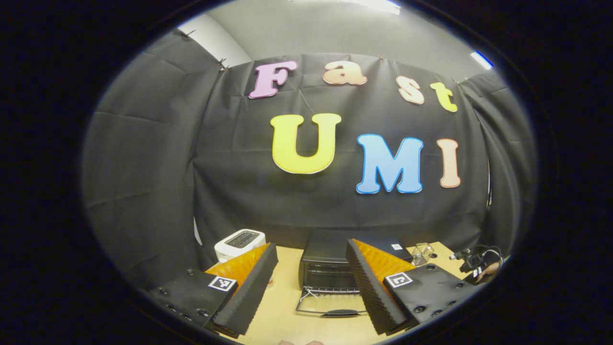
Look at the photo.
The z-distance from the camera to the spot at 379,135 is 70.4 centimeters.
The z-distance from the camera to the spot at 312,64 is 78.1 centimeters.
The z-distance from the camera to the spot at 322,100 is 76.0 centimeters.
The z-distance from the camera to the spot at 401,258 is 33.3 centimeters.
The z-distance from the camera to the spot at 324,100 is 75.8 centimeters.
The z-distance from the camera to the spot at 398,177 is 68.1 centimeters.
